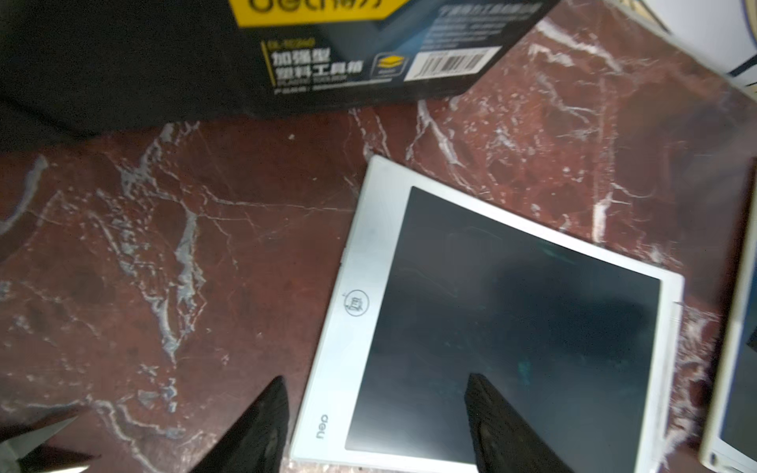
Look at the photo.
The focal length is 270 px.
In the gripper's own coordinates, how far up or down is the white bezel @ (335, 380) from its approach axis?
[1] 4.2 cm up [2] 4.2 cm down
2
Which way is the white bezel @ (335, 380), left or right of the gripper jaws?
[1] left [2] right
1
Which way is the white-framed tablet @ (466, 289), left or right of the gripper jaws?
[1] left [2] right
2
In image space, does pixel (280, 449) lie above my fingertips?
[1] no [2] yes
1
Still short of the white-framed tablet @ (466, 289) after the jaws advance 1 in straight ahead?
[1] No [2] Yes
2
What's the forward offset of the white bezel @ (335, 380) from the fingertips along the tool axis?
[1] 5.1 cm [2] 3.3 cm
2
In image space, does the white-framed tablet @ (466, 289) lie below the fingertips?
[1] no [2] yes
1
